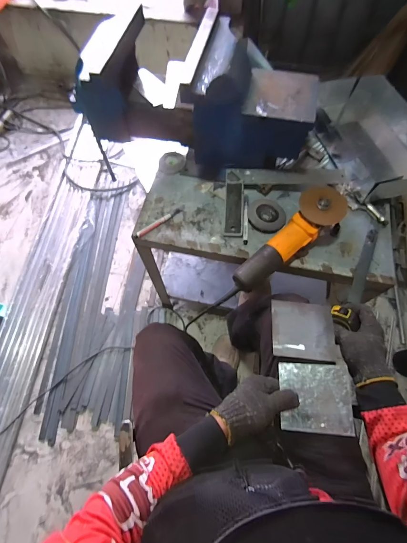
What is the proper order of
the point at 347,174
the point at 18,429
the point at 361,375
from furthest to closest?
the point at 18,429 → the point at 347,174 → the point at 361,375

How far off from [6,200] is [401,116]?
1.641 meters

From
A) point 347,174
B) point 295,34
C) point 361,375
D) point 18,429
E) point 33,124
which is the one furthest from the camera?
point 33,124

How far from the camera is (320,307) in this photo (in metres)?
0.521

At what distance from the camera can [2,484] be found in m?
0.906

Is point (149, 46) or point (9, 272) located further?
point (149, 46)

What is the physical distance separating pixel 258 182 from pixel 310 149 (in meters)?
0.204

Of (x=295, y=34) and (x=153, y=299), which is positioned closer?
(x=153, y=299)

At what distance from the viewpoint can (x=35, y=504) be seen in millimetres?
890

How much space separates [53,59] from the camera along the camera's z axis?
160.8cm

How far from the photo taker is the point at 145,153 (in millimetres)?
1526

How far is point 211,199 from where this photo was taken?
0.714 metres

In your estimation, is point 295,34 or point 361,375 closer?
point 361,375

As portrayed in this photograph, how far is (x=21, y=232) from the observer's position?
1.292m

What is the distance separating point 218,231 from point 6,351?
3.195ft

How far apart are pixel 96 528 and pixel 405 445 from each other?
0.430 metres

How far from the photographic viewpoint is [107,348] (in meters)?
1.089

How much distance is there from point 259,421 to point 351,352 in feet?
0.706

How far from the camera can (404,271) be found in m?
1.229

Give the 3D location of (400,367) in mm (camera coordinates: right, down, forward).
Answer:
(751, 367, 1068)

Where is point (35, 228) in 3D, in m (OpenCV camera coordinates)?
(-0.775, -0.197, 1.293)

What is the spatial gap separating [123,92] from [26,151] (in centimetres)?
119.0

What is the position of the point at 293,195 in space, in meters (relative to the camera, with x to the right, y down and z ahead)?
(0.228, -0.192, 0.707)
